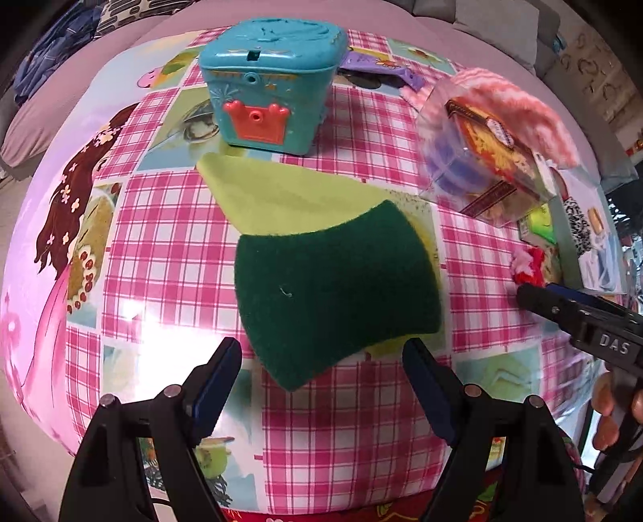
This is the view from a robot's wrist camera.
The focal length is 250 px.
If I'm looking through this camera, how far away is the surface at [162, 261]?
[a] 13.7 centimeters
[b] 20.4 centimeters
a
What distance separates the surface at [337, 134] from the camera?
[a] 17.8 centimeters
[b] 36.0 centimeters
a
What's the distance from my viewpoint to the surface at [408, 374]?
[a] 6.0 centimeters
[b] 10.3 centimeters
b
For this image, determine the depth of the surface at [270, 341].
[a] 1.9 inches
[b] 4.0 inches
b
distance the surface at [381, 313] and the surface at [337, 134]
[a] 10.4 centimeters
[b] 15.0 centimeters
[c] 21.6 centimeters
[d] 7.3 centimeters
b
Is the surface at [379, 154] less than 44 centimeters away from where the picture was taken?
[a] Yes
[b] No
a
